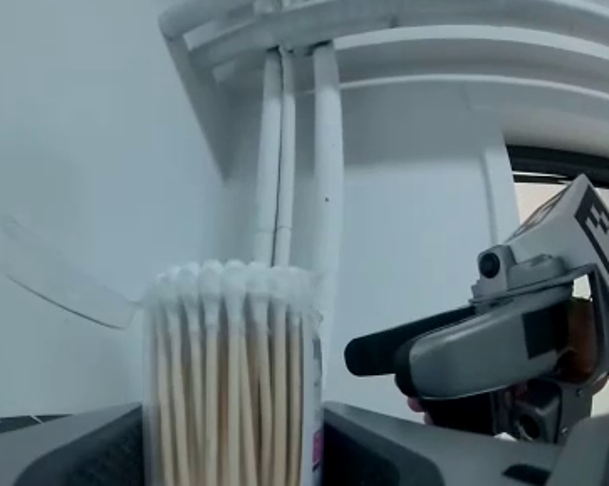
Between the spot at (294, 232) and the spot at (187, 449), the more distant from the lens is the spot at (294, 232).
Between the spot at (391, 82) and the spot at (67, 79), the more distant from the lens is the spot at (391, 82).
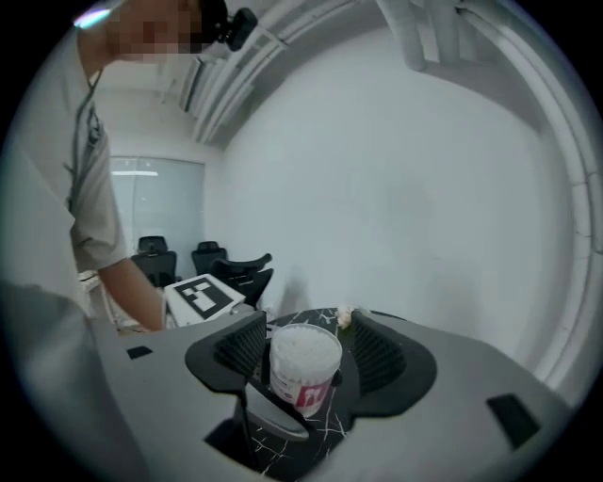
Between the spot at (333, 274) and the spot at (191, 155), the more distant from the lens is the spot at (191, 155).
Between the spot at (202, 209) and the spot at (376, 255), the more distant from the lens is the spot at (202, 209).
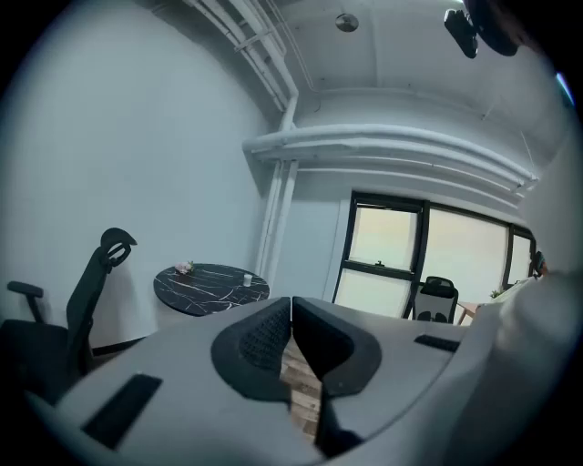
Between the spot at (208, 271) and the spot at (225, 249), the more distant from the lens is the spot at (225, 249).
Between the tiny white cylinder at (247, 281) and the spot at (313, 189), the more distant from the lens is the spot at (313, 189).
